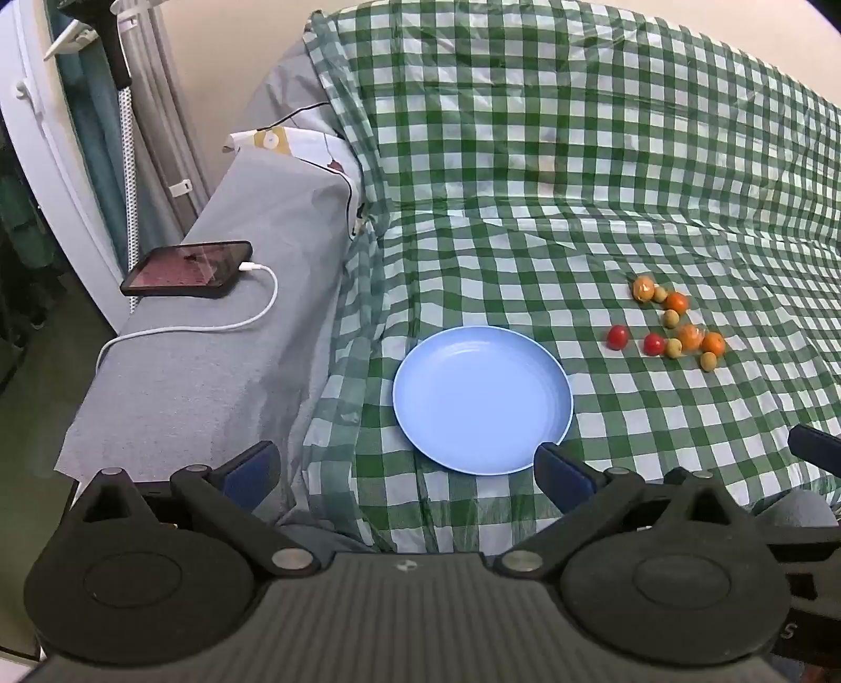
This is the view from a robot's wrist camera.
Considering only the image's vertical axis, the way the phone lies from the grey cover at pixel (211, 379) is up.
the on-screen vertical direction for getting the grey cover at pixel (211, 379) to the green checked cloth at pixel (578, 184) is up
Which way the green checked cloth at pixel (578, 184) moves to reach the grey cover at pixel (211, 379), left or right in the image: left.
